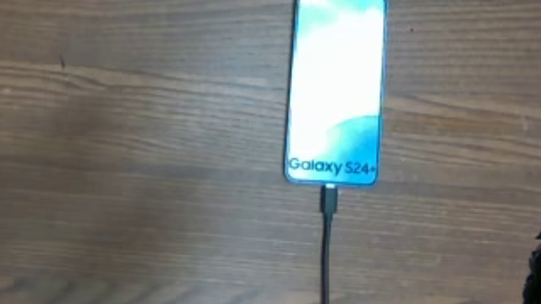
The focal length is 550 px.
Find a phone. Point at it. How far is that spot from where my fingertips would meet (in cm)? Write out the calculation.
Where the fingertips would meet: pixel (226, 268), depth ≈ 9.5 cm
Phone: pixel (338, 48), depth ≈ 44.8 cm
Forward = object depth − fingertip depth = 44.8 − 9.5 = 35.3 cm
Right of the fingertips ≈ 8.7 cm
Down from the fingertips ≈ -5.3 cm
Distance = √(forward² + right² + down²) = √(35.3² + 8.7² + (-5.3)²) = 36.7 cm
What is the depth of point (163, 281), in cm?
42.4
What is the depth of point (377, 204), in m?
0.45
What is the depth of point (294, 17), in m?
0.45
